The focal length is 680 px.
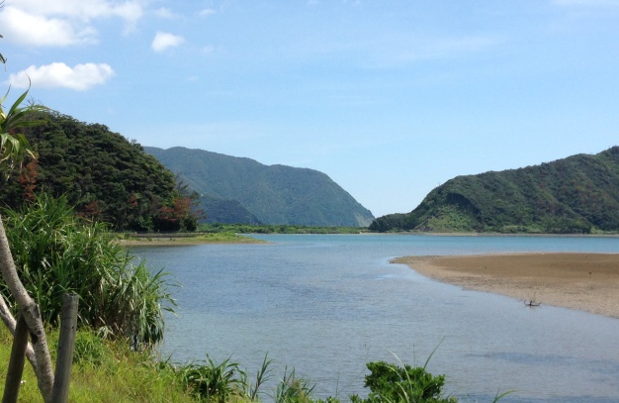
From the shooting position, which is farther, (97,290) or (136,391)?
(97,290)

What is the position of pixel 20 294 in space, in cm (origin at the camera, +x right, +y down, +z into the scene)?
(-179, 58, 434)

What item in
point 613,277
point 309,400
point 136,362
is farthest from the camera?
point 613,277

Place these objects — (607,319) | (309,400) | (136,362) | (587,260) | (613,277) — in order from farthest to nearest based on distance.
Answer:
(587,260) > (613,277) > (607,319) > (136,362) > (309,400)

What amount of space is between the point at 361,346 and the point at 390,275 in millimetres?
25296

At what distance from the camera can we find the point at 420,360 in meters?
14.5

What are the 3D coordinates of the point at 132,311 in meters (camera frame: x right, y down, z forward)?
(-2.97, 1.85, 11.63)

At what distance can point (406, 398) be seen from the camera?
7131 mm

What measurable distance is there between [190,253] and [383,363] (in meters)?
56.9

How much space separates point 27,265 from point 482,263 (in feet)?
138

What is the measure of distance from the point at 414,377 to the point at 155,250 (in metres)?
66.3

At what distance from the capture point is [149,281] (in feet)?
40.4

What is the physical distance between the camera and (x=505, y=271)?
41105 mm

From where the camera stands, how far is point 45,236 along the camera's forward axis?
37.3ft

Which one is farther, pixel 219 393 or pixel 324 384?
pixel 324 384

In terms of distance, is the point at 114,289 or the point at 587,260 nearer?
the point at 114,289

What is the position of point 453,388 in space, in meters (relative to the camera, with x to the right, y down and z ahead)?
(2.53, 3.29, 11.82)

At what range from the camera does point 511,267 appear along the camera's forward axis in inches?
1748

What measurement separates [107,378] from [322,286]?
25.7 metres

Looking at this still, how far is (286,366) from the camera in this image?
12438 millimetres

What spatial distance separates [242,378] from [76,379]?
3.13 metres

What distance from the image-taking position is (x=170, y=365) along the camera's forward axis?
9.87 meters

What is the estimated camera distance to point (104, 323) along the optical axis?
1144cm
